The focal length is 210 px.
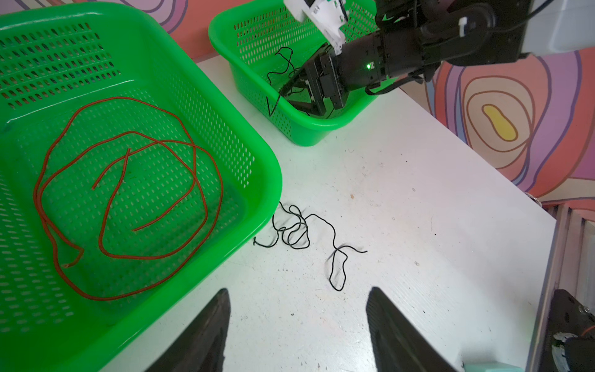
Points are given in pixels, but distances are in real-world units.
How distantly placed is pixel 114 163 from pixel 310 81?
289mm

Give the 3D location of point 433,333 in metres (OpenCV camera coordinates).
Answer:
(0.183, 0.191, 0.282)

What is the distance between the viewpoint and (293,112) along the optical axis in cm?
28.9

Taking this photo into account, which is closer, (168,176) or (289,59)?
(168,176)

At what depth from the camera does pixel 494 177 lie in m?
0.44

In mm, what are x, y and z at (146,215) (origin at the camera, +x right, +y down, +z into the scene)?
(-196, 40, 268)

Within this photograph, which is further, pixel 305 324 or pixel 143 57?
pixel 143 57

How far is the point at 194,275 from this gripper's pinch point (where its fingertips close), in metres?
0.12

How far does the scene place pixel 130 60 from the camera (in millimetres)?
331

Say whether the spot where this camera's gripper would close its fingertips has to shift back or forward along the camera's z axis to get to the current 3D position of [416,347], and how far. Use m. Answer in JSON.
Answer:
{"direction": "back", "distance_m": 0.032}

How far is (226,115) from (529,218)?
1.923 feet

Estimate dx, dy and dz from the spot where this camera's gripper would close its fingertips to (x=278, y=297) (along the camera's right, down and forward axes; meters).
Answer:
(-0.026, 0.084, 0.167)

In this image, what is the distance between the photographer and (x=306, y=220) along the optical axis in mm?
314

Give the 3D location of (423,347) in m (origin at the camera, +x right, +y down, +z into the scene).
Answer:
(0.038, 0.047, 0.063)

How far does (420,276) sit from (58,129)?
0.56 metres

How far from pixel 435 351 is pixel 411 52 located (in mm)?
274

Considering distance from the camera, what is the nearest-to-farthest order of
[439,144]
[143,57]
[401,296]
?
[401,296] → [143,57] → [439,144]

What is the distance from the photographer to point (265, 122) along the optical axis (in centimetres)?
37.8

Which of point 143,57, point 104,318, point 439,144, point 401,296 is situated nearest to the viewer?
point 104,318

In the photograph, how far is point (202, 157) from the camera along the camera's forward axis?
1.047 ft

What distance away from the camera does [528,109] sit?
415 mm

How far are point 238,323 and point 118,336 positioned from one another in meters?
0.12

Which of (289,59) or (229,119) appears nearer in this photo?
(229,119)

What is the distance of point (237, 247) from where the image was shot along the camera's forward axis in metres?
0.19

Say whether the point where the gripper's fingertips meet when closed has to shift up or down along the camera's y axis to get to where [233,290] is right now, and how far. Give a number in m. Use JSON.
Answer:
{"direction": "down", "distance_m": 0.073}

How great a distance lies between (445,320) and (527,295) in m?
0.17

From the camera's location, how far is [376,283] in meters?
0.29
